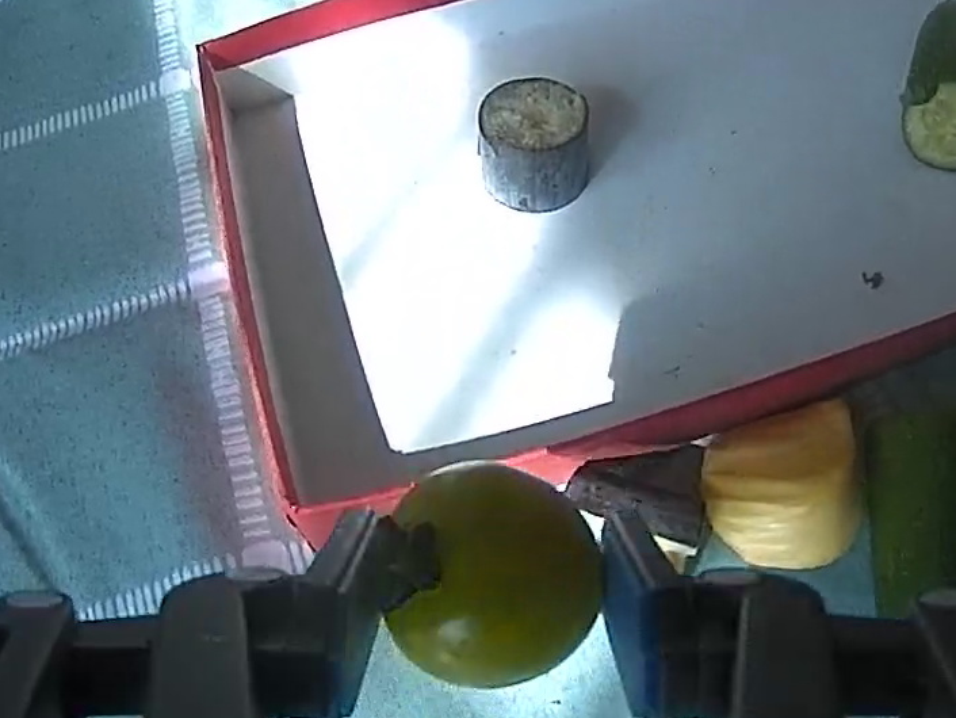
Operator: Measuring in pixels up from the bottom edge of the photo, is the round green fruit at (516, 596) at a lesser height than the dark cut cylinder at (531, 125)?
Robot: yes
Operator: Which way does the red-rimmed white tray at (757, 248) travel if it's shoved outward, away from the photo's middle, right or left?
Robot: right
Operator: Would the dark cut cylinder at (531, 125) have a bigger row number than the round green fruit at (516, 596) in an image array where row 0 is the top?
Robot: no
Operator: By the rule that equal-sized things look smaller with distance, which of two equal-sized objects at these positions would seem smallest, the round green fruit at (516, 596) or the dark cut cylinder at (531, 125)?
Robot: the dark cut cylinder
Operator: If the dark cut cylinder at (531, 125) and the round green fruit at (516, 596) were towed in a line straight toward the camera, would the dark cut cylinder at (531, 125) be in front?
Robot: no
